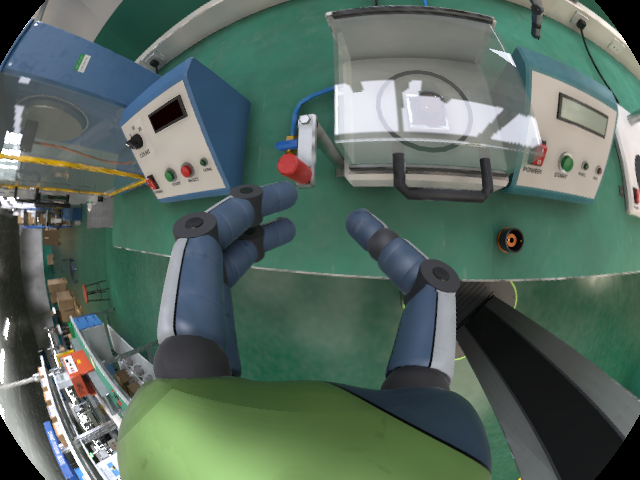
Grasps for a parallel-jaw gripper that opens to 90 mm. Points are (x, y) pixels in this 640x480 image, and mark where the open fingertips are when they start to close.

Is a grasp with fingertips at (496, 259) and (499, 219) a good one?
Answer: Yes

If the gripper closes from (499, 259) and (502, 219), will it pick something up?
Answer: Yes

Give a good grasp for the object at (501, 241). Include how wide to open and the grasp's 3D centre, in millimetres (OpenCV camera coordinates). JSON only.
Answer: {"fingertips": [[499, 256], [501, 222]], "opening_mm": 49, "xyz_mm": [254, -1, 236]}

